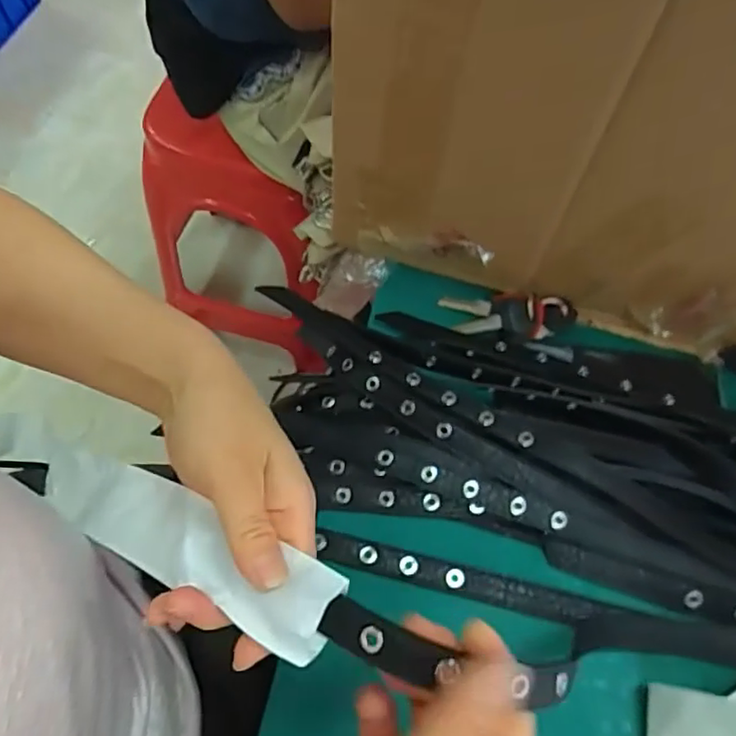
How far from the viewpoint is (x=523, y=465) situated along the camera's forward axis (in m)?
0.399

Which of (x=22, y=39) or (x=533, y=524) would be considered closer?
(x=533, y=524)

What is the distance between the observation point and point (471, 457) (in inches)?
15.82

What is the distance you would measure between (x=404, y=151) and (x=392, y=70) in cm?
6.0

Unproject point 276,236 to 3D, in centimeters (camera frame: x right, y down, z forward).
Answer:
(-14.4, -20.6, 94.0)

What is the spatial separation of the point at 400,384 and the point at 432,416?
0.107 ft

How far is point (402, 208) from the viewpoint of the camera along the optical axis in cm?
44.6

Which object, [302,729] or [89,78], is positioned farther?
[89,78]

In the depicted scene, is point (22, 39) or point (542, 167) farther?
point (22, 39)

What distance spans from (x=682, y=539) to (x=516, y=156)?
27.1 centimetres

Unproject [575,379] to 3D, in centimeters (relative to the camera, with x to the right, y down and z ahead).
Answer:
(14.6, 0.8, 42.1)

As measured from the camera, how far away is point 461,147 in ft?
1.278

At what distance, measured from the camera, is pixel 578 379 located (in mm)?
421

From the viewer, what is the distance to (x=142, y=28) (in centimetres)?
158.8

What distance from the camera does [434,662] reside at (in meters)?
0.238

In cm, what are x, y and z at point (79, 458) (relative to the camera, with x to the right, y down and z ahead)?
(-18.6, 5.8, 38.5)

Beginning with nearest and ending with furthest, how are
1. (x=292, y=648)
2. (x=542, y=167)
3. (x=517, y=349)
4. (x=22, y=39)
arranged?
1. (x=292, y=648)
2. (x=542, y=167)
3. (x=517, y=349)
4. (x=22, y=39)

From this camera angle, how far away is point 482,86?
0.348 meters

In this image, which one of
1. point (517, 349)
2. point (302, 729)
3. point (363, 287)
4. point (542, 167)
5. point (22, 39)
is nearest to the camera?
point (302, 729)

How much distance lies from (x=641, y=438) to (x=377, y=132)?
0.274 meters

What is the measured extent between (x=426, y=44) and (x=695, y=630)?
0.389m

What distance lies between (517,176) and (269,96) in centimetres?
42.8

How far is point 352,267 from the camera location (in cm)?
50.7
